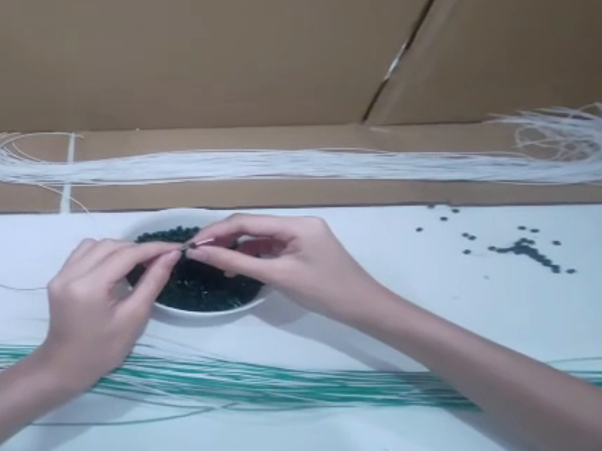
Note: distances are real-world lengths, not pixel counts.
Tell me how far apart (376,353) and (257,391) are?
9.0 centimetres

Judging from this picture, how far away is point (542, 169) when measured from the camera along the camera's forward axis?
0.56 meters

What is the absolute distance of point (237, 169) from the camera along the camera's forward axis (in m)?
0.47

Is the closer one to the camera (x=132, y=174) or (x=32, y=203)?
(x=32, y=203)

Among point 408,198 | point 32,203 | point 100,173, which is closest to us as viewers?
point 32,203

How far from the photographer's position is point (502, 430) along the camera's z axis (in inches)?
12.32

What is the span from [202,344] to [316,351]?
0.241ft

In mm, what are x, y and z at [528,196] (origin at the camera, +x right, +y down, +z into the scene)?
(192, -41, 539)

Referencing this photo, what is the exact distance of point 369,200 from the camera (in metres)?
0.48

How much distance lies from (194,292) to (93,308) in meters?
0.10

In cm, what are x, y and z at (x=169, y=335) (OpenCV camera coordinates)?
(-8.6, 10.2, 31.3)

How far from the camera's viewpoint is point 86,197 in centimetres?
39.4

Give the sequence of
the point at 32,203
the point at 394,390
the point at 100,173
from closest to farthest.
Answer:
the point at 394,390 → the point at 32,203 → the point at 100,173

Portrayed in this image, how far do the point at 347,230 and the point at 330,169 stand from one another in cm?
10.3

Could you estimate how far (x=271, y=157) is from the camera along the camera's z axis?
49.0cm

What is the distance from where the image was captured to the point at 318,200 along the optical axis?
470 mm

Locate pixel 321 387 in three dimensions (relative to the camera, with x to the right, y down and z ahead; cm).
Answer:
(0.7, 12.7, 31.4)

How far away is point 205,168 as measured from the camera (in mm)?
456

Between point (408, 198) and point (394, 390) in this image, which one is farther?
point (408, 198)

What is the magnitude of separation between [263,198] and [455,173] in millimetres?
194

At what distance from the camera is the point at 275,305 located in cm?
36.2

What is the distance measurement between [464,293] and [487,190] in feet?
0.56
